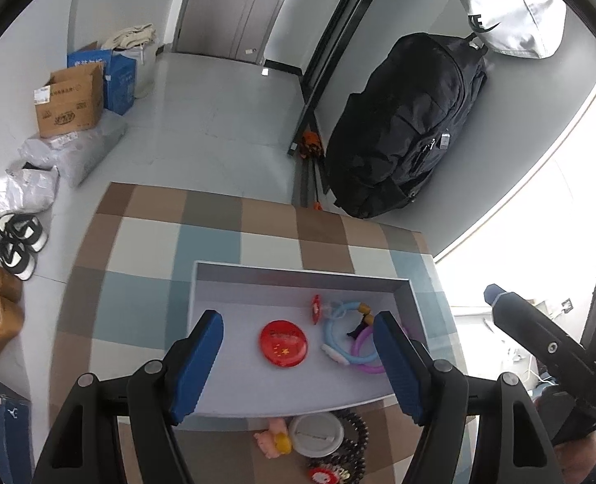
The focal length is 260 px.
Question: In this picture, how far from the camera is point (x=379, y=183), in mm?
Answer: 490 mm, roughly.

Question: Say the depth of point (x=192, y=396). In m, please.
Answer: The camera is 0.068 m from point (x=192, y=396).

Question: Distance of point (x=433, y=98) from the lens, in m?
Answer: Estimated at 0.329 m.

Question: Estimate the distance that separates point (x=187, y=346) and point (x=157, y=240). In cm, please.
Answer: approx 16.9 cm

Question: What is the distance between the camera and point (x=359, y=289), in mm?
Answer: 218 mm, roughly.

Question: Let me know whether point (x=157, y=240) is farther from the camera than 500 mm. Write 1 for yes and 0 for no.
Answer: 0

